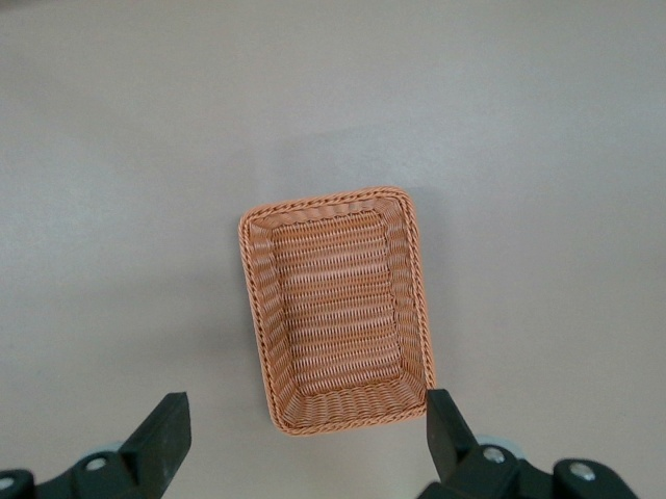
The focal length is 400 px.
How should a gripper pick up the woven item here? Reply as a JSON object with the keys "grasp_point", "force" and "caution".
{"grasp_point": "one side wall at the rim, with a finger inside and a finger outside", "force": "gentle but firm", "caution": "avoid crushing or bending the woven sides"}
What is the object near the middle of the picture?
It is an empty, rectangular woven basket in a light brown color.
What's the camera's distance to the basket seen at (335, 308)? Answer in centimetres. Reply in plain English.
Depth: 62.7 cm.
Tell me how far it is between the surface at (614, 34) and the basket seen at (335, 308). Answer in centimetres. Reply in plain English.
Somewhere around 57.7 cm.
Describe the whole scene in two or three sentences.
An empty, light brown woven basket sits slightly tilted on a plain, pale grey surface. Two black gripper fingers reach in from the bottom left and bottom right corners. Nothing else is resting on the surface.
